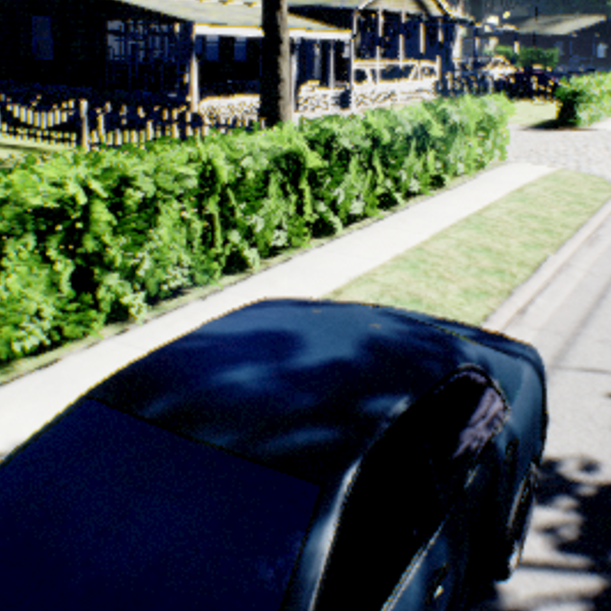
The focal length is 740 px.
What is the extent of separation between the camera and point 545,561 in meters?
4.78

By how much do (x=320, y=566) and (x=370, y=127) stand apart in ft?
34.6

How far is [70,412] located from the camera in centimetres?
341

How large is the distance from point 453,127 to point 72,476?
1382cm

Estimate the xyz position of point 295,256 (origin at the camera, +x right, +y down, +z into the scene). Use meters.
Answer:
(-0.12, -0.76, 10.51)

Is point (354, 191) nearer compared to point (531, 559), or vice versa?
point (531, 559)

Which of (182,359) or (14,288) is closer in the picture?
(182,359)

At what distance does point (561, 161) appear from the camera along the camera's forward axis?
19.3 metres

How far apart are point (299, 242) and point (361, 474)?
311 inches

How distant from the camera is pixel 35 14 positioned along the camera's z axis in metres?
26.5

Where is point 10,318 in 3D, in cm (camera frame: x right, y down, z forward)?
(-258, 6, 670)

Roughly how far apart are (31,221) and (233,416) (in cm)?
420

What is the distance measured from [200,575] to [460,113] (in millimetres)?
14458

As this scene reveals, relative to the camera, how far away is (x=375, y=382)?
3.45 m

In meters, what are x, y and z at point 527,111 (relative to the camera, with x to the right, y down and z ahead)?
(10.79, -9.49, 34.10)

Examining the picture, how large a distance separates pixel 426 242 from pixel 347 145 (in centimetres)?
193

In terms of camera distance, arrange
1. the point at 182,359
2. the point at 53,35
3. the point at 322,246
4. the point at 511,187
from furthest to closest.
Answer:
the point at 53,35 → the point at 511,187 → the point at 322,246 → the point at 182,359

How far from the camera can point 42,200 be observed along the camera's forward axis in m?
6.75

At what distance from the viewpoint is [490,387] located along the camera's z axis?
4.09 m

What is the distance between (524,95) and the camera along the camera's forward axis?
39.2m

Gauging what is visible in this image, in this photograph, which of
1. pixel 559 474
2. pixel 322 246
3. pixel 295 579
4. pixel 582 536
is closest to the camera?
pixel 295 579

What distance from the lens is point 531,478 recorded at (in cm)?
466

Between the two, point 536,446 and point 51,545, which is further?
point 536,446
